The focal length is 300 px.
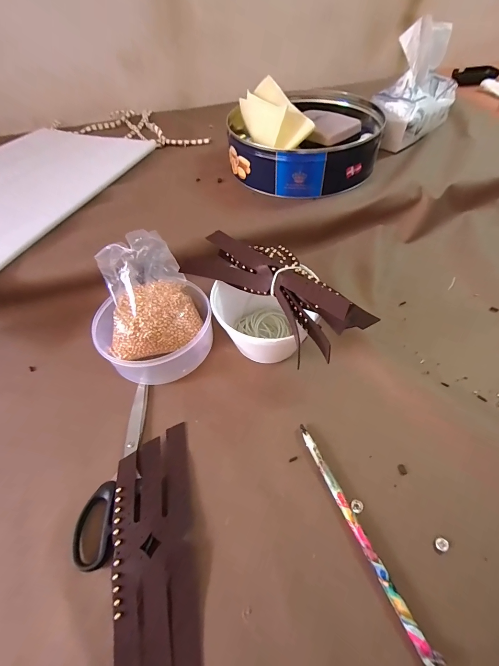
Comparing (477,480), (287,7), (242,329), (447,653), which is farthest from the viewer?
(287,7)

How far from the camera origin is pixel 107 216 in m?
0.475

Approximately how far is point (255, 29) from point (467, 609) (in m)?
1.058

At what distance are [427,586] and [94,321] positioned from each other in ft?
1.393

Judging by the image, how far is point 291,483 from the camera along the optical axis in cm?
30.4

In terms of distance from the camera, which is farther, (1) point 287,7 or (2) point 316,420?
(1) point 287,7

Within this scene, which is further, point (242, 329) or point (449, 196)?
point (449, 196)

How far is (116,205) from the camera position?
50.0cm

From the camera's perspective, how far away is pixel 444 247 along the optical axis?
1.626 ft

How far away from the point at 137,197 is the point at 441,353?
0.521 metres

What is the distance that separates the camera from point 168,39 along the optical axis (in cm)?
67.6

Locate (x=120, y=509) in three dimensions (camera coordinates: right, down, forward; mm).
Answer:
(-122, 167, 287)

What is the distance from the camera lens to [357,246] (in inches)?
19.15

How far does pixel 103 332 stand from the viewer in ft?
1.274

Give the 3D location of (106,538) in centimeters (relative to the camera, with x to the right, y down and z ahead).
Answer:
(-13.0, 18.6, 27.5)

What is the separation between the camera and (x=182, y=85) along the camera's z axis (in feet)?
2.464

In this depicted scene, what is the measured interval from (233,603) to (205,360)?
0.237 metres

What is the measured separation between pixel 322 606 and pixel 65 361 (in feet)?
1.278

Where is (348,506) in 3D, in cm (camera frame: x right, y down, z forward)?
(9.3, 16.2, 28.5)

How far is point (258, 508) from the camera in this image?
0.294m

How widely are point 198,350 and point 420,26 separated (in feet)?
1.974

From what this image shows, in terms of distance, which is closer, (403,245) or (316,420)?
(316,420)

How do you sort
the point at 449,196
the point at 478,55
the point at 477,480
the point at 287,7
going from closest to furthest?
the point at 477,480, the point at 449,196, the point at 287,7, the point at 478,55
